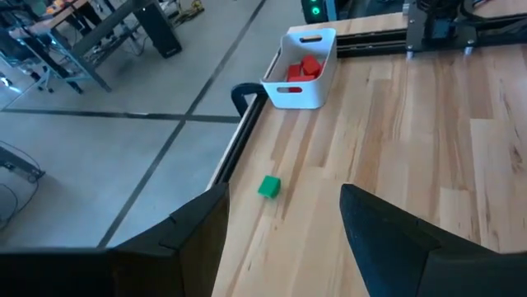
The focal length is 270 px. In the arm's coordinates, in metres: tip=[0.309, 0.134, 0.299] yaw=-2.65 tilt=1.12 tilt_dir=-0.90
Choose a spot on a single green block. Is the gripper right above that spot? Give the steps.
Single green block: pixel (269, 187)
Spot straight below the gripper: below the picture
Offset right in the picture ≈ -0.106 m
Offset up in the picture ≈ 0.215 m
Picture right, in the arm's axes = (cos(yaw), sin(yaw)) = (cos(-2.65), sin(-2.65)) = (-0.882, -0.472)
Picture up, in the arm's axes = (-sin(yaw), cos(yaw)) = (0.472, -0.882)
Move = offset right · picture right + offset up · picture up = -0.106 · (-0.882, -0.472) + 0.215 · (0.472, -0.882) = (0.195, -0.140) m
Goal = tip + move = (0.309, 0.134) + (0.195, -0.140) = (0.504, -0.006) m
Length of the move = √(0.195² + (-0.140)²) = 0.240 m
Lined up (within 0.02 m)? 0.240 ≥ 0.02, so no
